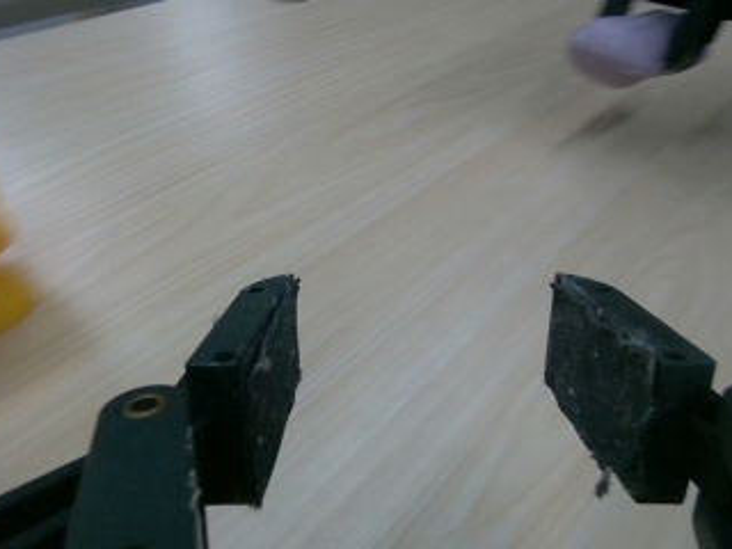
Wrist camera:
Operator: Pixel [124, 158]: more than 20 cm from the lens or not? True or false?
Robot: true
Operator: How much more distant than pixel [600, 380] is pixel [440, 101]? I need it in centimeters. Roughly is fine.
Robot: about 28 cm
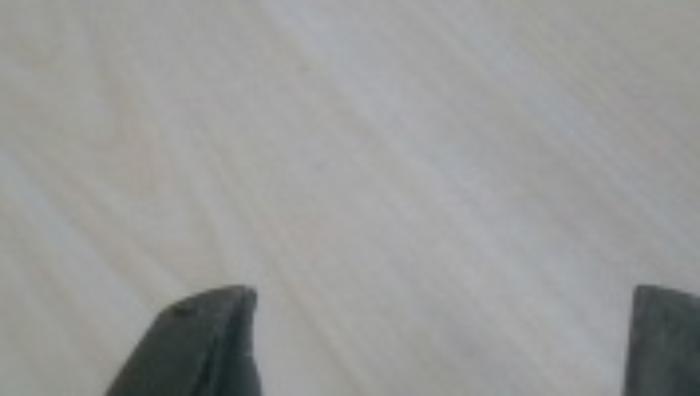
Operator: Pixel [85, 108]: more than 10 cm from the lens or not? True or false?
Robot: true
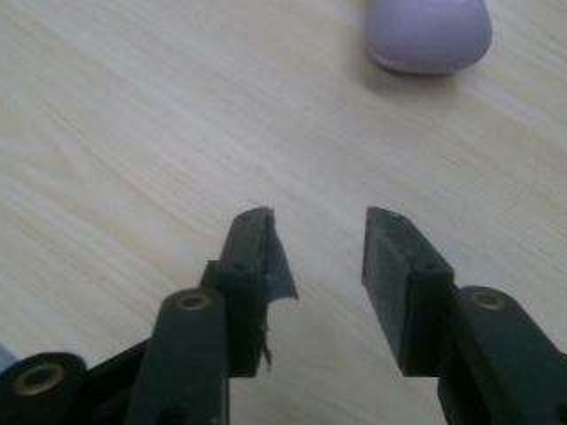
Operator: Pixel [236, 48]: more than 30 cm from the lens or not? True or false?
Robot: false
